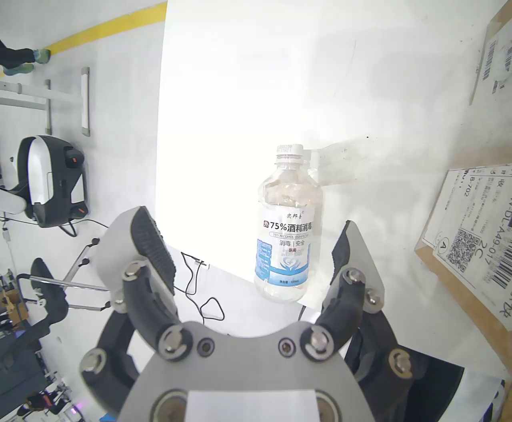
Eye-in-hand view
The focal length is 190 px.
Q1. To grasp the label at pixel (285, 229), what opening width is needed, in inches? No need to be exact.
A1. ~2 in

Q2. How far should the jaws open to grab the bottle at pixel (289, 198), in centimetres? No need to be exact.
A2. ~6 cm

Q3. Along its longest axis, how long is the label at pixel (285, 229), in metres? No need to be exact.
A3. ~0.09 m

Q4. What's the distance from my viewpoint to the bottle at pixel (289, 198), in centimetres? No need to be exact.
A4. ~20 cm

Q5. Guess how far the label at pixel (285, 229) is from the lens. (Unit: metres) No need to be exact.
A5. ~0.20 m

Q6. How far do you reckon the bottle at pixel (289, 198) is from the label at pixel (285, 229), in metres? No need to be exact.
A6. ~0.03 m

